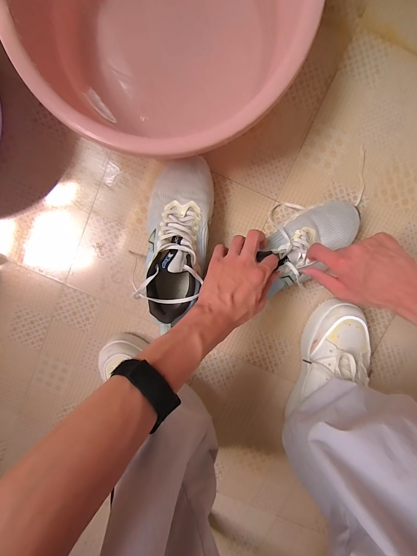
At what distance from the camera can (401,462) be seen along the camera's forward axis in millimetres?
218

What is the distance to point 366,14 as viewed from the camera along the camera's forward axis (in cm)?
38.0

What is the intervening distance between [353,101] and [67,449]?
584mm

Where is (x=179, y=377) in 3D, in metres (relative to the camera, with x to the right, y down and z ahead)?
(-0.029, 0.098, 0.238)

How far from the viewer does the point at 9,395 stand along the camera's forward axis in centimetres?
50.1

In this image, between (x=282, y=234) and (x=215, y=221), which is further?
(x=215, y=221)

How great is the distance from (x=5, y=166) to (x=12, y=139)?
0.047m

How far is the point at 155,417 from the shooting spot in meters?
0.216

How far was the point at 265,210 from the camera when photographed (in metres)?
0.436

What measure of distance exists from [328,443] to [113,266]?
41.6cm

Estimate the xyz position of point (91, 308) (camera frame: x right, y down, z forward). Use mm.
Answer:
(-225, 59, 466)

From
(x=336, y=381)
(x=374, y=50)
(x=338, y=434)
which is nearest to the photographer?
(x=338, y=434)

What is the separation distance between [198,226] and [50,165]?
286 millimetres

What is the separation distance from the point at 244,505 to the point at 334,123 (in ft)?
2.533

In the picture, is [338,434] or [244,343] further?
[244,343]

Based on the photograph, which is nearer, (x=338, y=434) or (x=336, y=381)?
(x=338, y=434)

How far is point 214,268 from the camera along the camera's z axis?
340mm

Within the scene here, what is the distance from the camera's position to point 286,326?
0.467 metres

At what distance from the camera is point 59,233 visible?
443 millimetres

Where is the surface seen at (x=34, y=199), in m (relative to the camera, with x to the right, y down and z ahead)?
(-0.311, -0.140, 0.434)

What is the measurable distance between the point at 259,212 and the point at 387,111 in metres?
0.260

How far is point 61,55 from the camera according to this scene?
334mm

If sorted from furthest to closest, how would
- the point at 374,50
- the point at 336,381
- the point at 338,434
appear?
the point at 374,50, the point at 336,381, the point at 338,434
